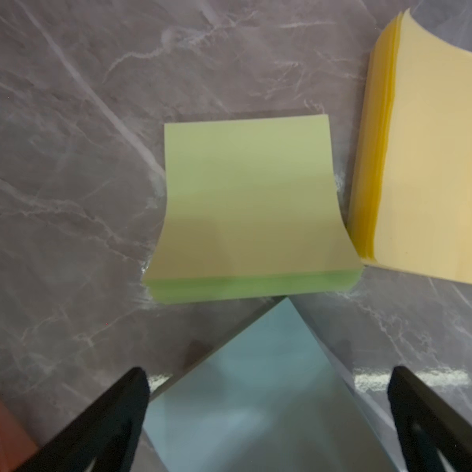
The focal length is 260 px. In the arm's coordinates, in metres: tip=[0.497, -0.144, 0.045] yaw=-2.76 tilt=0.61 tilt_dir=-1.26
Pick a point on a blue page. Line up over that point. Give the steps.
Blue page: at (261, 410)
Where the gripper would land: (269, 367)
Gap right in the image ≈ -0.003 m
Gap up in the image ≈ -0.016 m
Image right, in the arm's axes = (cos(yaw), sin(yaw)) = (cos(-2.76), sin(-2.76)) = (-0.928, -0.372)
Image up, in the arm's axes = (-sin(yaw), cos(yaw)) = (0.372, -0.928)
Move = gap right * image right + gap up * image up = -0.003 * (-0.928, -0.372) + (-0.016) * (0.372, -0.928) = (-0.003, 0.016) m
Target = tip + move = (0.497, -0.144) + (-0.003, 0.016) = (0.494, -0.128) m
Length of the move = sqrt((-0.003)^2 + 0.016^2) = 0.016 m
Already lined up (within 0.02 m)? 0.016 < 0.02, so yes
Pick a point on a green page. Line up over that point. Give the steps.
Green page: at (259, 195)
Where the gripper would land: (269, 367)
Gap right in the image ≈ -0.004 m
Gap up in the image ≈ 0.068 m
Image right, in the arm's axes = (cos(yaw), sin(yaw)) = (cos(-2.76), sin(-2.76)) = (-0.928, -0.372)
Image up, in the arm's axes = (-sin(yaw), cos(yaw)) = (0.372, -0.928)
Move = gap right * image right + gap up * image up = -0.004 * (-0.928, -0.372) + 0.068 * (0.372, -0.928) = (0.029, -0.062) m
Target = tip + move = (0.497, -0.144) + (0.029, -0.062) = (0.526, -0.206) m
Length of the move = sqrt(0.029^2 + (-0.062)^2) = 0.068 m
Already lined up (within 0.02 m)? 0.068 >= 0.02, so no
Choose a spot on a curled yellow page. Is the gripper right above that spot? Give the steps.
Curled yellow page: at (445, 209)
Where the gripper would land: (269, 367)
Gap right in the image ≈ 0.078 m
Gap up in the image ≈ 0.062 m
Image right, in the arm's axes = (cos(yaw), sin(yaw)) = (cos(-2.76), sin(-2.76)) = (-0.928, -0.372)
Image up, in the arm's axes = (-sin(yaw), cos(yaw)) = (0.372, -0.928)
Move = gap right * image right + gap up * image up = 0.078 * (-0.928, -0.372) + 0.062 * (0.372, -0.928) = (-0.049, -0.087) m
Target = tip + move = (0.497, -0.144) + (-0.049, -0.087) = (0.448, -0.231) m
Length of the move = sqrt((-0.049)^2 + (-0.087)^2) = 0.100 m
Lined up (within 0.02 m)? 0.100 >= 0.02, so no
